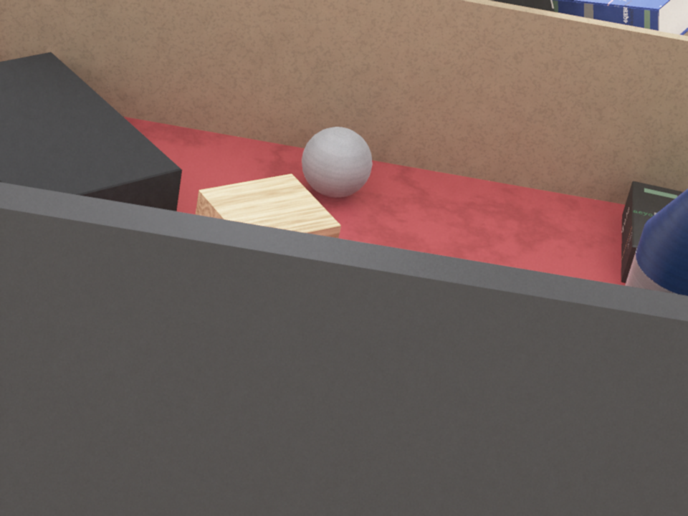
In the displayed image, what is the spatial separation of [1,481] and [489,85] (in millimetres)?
410

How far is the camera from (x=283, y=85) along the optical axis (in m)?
1.077

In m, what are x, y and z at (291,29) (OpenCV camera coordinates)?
(-0.032, -0.139, 1.056)

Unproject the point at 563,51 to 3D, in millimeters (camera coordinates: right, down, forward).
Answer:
(134, -125, 1053)

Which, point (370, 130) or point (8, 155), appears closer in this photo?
point (8, 155)

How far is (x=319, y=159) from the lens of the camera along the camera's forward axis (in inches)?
40.65

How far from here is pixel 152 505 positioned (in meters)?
0.831

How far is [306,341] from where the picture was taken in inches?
30.41

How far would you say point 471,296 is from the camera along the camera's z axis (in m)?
0.755

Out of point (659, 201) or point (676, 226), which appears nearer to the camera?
point (676, 226)

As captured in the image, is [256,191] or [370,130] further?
[370,130]

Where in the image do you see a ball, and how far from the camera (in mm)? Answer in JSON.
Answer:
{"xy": [337, 162], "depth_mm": 1030}

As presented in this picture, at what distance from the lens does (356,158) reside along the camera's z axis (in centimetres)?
103.4

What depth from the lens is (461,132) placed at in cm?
108.8

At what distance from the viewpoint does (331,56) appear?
106.4cm

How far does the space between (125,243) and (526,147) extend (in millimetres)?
408

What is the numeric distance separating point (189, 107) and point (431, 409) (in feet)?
1.206

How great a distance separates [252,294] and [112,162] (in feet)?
0.799
